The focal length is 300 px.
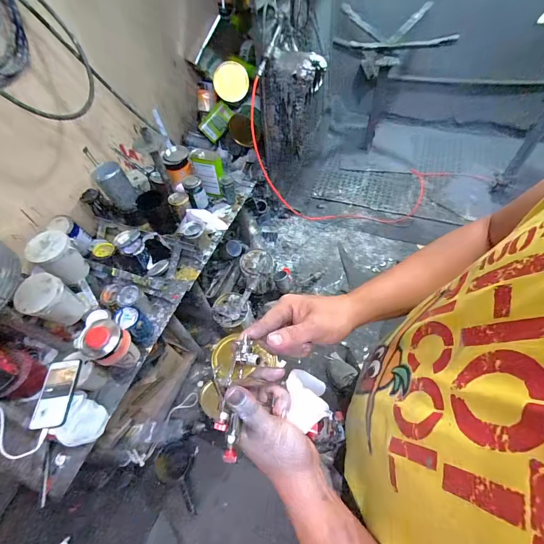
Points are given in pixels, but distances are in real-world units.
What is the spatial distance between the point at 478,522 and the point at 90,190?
1.307m

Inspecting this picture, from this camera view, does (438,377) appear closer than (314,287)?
Yes

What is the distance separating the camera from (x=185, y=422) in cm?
123.5

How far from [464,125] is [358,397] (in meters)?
2.478

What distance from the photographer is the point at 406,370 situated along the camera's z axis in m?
0.300

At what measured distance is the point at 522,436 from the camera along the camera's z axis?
6.77 inches

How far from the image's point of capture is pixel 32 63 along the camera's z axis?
892 millimetres

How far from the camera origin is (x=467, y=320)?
0.250m

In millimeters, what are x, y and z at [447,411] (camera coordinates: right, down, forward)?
(134, 106, 227)

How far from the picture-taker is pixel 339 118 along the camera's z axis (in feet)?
7.450

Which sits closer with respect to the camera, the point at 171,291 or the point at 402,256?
the point at 171,291

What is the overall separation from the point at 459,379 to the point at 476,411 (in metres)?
0.029

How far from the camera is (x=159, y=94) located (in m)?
1.367

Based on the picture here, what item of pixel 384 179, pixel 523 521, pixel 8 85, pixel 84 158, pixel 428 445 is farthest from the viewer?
pixel 384 179

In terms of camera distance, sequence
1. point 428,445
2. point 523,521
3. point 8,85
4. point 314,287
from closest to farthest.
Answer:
point 523,521 < point 428,445 < point 8,85 < point 314,287

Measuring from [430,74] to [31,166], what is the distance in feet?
7.503

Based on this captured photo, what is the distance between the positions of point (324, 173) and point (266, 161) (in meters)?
0.511

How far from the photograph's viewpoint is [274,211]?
5.918 ft

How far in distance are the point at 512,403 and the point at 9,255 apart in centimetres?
84.3

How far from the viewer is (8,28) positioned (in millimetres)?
801

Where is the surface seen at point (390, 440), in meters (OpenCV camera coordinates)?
(0.109, 0.155, 0.276)

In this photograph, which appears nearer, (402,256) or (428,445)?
(428,445)

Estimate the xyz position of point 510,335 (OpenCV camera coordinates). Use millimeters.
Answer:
(166, 44, 208)
